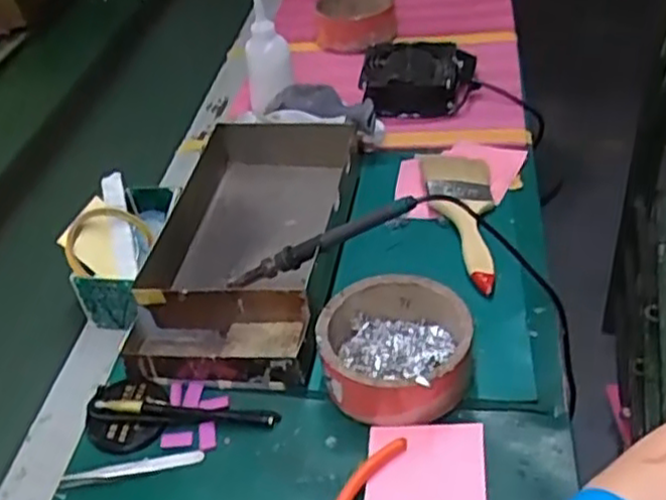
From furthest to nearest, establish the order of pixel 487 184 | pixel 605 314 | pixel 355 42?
pixel 605 314
pixel 355 42
pixel 487 184

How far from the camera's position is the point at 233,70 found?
1088 mm

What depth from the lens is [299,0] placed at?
4.090 feet

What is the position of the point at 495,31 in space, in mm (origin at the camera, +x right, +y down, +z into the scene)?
(242, -326, 1085)

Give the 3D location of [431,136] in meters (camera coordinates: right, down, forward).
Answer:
(0.119, -0.137, 0.879)

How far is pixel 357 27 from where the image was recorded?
1027 mm

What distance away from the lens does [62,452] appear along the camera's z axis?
57.8cm

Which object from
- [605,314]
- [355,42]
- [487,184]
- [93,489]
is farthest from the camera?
[605,314]

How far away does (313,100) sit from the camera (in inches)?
33.64

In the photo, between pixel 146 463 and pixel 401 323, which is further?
pixel 401 323

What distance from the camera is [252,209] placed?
0.79 m

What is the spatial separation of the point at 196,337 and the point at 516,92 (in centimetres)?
54.6

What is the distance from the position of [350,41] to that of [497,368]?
60.8 centimetres

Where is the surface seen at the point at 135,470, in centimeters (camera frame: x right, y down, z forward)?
(-15.5, 17.3, 56.7)

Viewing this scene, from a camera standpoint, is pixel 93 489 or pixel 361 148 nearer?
pixel 93 489

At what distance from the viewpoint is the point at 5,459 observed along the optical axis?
582 millimetres

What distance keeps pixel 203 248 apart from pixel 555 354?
352mm

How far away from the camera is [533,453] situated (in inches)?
21.45

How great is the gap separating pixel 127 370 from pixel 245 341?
105 mm

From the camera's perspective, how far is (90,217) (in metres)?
0.69

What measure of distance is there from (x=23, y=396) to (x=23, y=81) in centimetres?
74.9

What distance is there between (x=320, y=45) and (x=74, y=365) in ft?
2.04

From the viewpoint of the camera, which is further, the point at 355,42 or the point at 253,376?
the point at 355,42
